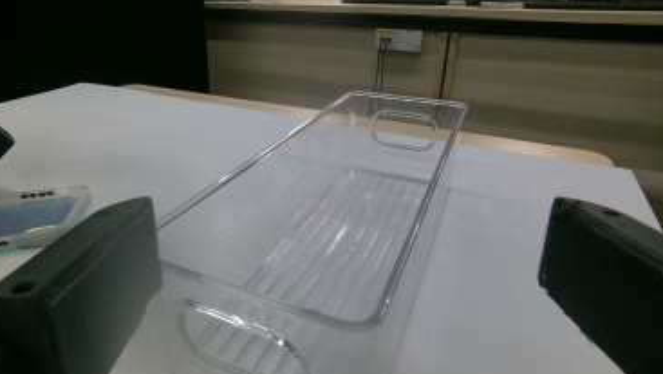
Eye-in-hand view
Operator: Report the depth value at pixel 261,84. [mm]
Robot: 1747 mm
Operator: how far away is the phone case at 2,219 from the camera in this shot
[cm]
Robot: 28.6 cm
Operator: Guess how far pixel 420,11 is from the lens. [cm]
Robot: 114.3 cm
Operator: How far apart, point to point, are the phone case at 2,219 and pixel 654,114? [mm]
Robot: 1693 mm
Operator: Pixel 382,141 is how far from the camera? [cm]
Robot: 35.2 cm
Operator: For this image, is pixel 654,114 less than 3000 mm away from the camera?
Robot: Yes
